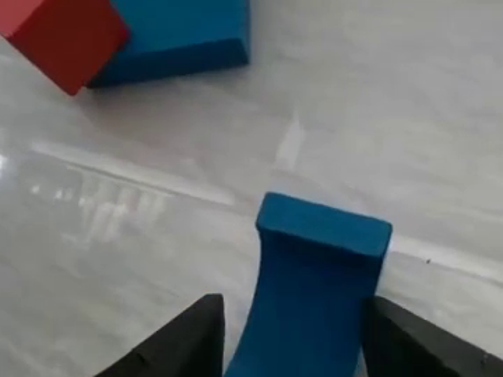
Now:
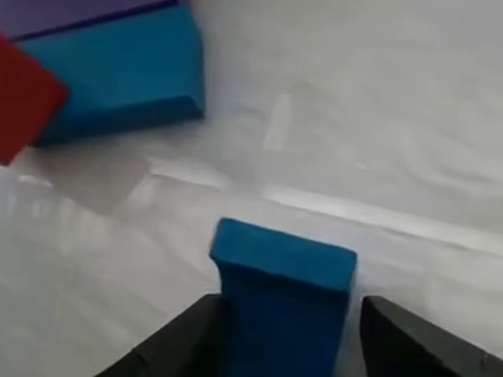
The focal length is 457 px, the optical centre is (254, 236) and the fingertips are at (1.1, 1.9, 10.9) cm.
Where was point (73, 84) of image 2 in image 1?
[135, 29]
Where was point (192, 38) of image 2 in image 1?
out of view
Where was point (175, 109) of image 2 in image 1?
[224, 53]
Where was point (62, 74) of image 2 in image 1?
[126, 19]
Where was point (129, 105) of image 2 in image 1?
[184, 45]
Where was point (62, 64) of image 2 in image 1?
[127, 12]
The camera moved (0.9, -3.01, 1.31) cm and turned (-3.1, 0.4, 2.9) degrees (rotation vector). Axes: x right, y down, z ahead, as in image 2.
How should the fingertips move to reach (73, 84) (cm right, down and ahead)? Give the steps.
In image 1: (135, 29)
Lens distortion: small
Corrected for the turn = (135, 29) rotated by (3.1, -0.4, -2.9) degrees = (117, 5)
Shift in y = 5 − 84 = -79 px
Pixels from centre = 5 − 236 = -231 px
Depth = (focal length × move down − pixels from centre × move ahead) ÷ shift = (457 × (-3.01) − (-231) × 1.31) ÷ (-79) = (-1375.57 − (-302.61)) ÷ (-79) = -1072.96 ÷ (-79) = 13.6 cm
Right of the camera = (x − centre x) × depth ÷ focal length = (73 − 254) × 13.6 ÷ 457 = -5.4 cm
Down from the camera = (y − centre y) × depth ÷ focal length = (84 − 236) × 13.6 ÷ 457 = -4.5 cm
Offset = (right, down, depth) − fingertips = (-5.4, -4.5, 13.6) − (1.1, 1.9, 10.9) = (-6.5, -6.4, 2.7) cm
Between the fingers? no
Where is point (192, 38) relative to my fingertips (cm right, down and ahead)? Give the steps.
In image 1: out of view, so can't triangulate
Depth by eye ≈ 12.9 cm
Right of the camera = (x − centre x) × depth ÷ focal length = (192 − 254) × 12.9 ÷ 457 = -1.8 cm
Down from the camera = (y − centre y) × depth ÷ focal length = (38 − 236) × 12.9 ÷ 457 = -5.6 cm
Offset = (right, down, depth) − fingertips = (-1.8, -5.6, 12.9) − (1.1, 1.9, 10.9) = (-2.9, -7.5, 2.0) cm
Between the fingers? no
